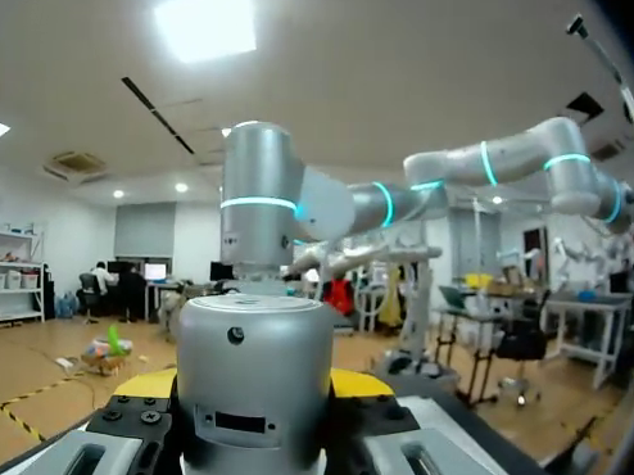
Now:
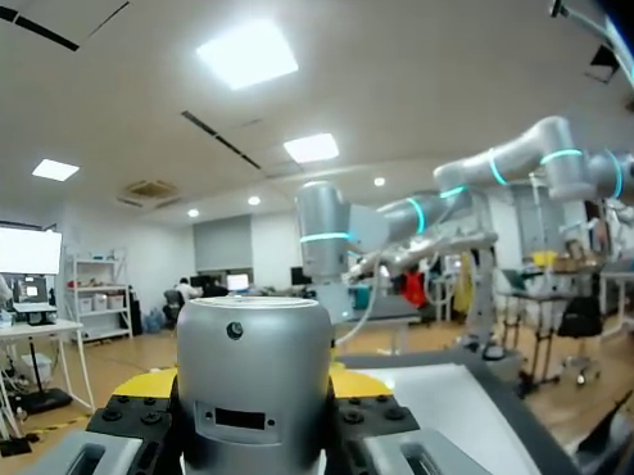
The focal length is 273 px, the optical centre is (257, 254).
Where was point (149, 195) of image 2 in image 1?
[76, 169]
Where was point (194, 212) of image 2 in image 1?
[119, 193]
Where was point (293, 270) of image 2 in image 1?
[213, 264]
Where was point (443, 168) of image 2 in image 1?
[416, 158]
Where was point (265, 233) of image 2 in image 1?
[188, 223]
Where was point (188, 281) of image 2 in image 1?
[105, 266]
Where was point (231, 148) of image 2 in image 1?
[167, 126]
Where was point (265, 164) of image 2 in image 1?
[199, 150]
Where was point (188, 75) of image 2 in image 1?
[139, 37]
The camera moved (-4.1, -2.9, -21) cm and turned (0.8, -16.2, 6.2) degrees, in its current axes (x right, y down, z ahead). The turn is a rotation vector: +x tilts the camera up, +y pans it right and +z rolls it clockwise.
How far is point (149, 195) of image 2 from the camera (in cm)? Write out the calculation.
In image 1: (76, 169)
Lens distortion: too large to triangulate
Depth ≈ 447.7 cm
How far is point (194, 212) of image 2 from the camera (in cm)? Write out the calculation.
In image 1: (119, 193)
Lens distortion: too large to triangulate
Depth ≈ 539.6 cm
